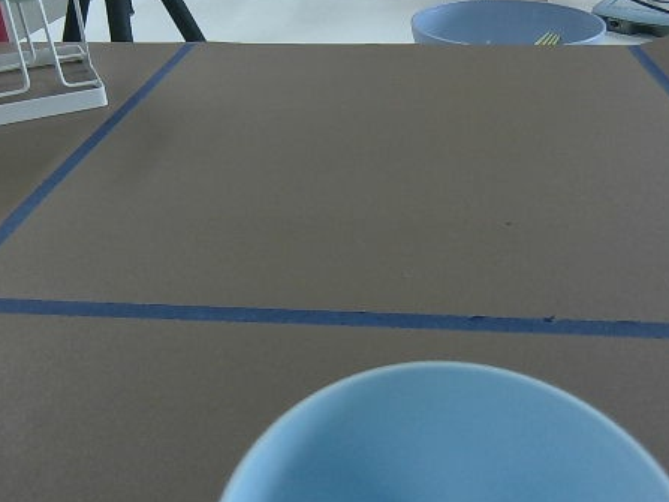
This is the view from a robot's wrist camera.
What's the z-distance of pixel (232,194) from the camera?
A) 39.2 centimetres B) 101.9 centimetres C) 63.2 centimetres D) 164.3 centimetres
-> A) 39.2 centimetres
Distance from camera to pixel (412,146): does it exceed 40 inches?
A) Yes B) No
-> B) No
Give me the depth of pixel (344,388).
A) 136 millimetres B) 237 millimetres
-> A) 136 millimetres
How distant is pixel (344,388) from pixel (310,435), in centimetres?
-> 1.1 centimetres
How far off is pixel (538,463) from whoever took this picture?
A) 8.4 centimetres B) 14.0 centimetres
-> B) 14.0 centimetres
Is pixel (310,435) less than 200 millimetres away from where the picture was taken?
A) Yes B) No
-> A) Yes
